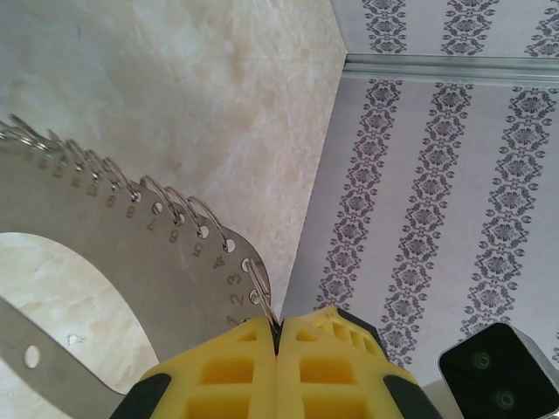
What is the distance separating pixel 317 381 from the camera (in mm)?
73

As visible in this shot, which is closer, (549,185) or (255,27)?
(255,27)

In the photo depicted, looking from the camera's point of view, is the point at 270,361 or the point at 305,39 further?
the point at 305,39

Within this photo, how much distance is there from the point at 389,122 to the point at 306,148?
0.799 feet

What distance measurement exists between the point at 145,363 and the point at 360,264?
1.563 feet

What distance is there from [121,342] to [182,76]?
0.745 feet

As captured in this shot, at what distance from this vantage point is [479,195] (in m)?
0.63

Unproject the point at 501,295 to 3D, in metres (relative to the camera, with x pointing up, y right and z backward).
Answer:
(-0.145, 0.397, -0.592)

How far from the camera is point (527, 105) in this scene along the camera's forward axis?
0.62 metres

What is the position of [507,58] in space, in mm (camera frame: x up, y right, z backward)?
(281, 425, -618)

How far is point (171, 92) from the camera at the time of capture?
0.907ft

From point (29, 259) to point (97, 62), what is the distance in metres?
0.13

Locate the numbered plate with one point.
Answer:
(113, 254)

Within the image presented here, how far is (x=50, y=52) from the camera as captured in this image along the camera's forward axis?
0.618ft

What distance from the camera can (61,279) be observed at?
8.74 inches

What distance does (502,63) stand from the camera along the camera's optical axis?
0.62 meters

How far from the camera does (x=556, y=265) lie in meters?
0.57

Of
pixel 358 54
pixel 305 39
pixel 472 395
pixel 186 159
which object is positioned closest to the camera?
pixel 472 395
